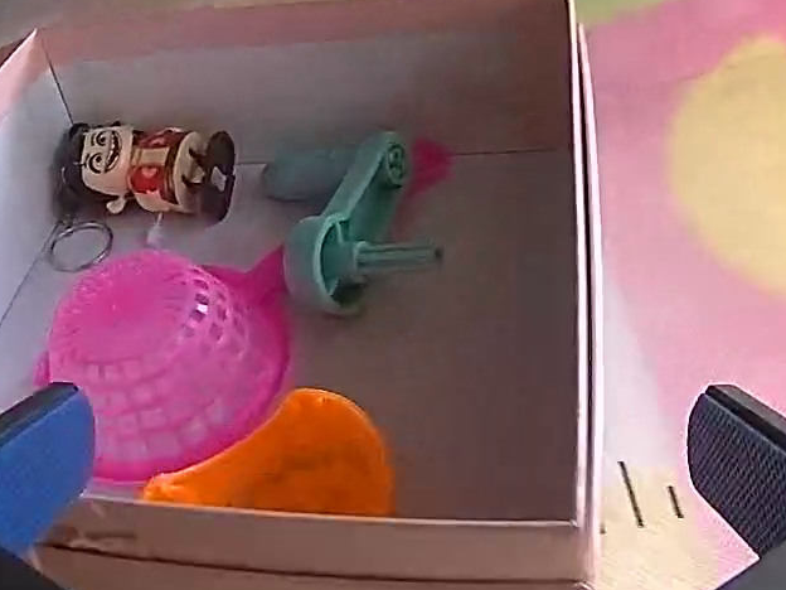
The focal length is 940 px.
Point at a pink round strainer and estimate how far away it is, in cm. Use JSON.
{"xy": [175, 349], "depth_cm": 23.7}
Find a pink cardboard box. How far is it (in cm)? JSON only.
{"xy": [470, 361], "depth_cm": 24.9}
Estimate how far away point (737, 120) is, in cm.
30.0
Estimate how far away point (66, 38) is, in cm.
32.7
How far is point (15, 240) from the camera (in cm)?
30.5
